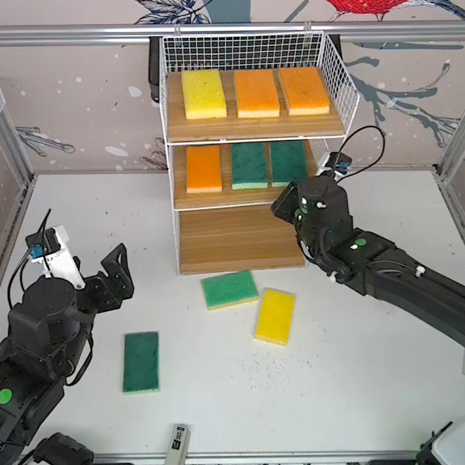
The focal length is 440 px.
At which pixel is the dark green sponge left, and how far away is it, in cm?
(140, 352), 88.7 cm
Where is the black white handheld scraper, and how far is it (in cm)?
(180, 436), 76.7 cm
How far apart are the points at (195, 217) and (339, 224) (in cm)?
52.7
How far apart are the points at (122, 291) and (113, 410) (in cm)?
37.1
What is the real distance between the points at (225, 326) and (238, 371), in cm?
10.5
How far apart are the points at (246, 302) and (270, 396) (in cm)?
20.1
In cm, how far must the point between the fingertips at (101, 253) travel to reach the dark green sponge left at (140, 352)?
29.3
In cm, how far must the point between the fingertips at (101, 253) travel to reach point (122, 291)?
9.5
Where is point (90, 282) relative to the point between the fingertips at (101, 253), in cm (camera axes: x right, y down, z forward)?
1.2, 2.7, -10.4
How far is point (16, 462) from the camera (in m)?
0.47
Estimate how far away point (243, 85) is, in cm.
77.8
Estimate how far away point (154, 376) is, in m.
0.85
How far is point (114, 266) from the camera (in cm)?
60.6
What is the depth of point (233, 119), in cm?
74.1
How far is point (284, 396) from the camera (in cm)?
84.7
